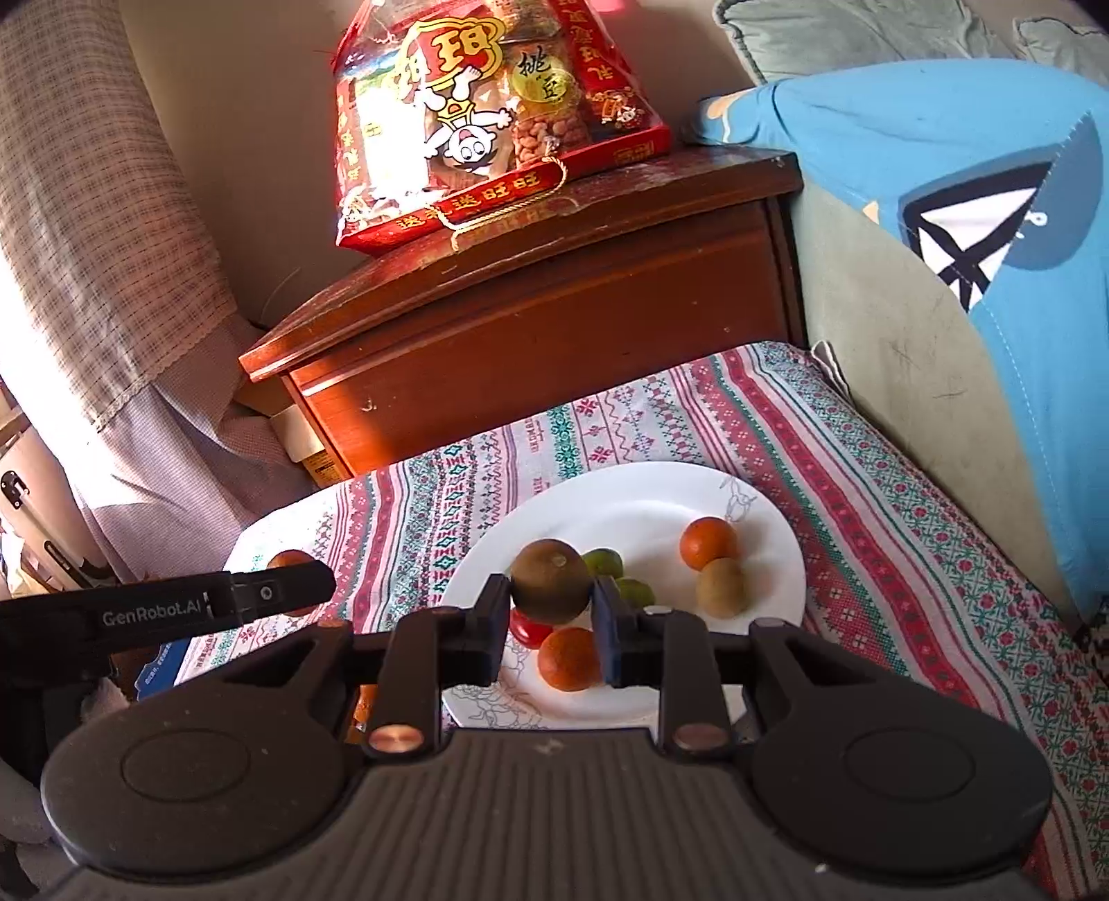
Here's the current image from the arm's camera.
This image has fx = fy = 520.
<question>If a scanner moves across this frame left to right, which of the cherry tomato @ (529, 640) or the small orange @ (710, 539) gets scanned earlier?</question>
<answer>the cherry tomato</answer>
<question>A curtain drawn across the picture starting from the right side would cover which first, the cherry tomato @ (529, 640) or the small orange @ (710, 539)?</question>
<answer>the small orange</answer>
